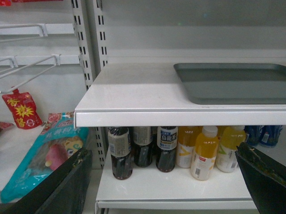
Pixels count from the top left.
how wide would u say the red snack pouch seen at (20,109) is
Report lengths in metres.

Probably around 0.094 metres.

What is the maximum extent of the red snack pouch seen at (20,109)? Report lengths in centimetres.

close to 15.7 centimetres

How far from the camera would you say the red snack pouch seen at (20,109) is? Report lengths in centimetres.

Somewhere near 67.8 centimetres.

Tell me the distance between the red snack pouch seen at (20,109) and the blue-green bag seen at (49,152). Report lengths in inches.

The distance is about 10.6 inches.

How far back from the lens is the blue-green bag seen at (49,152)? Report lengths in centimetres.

Roughly 53.7 centimetres.

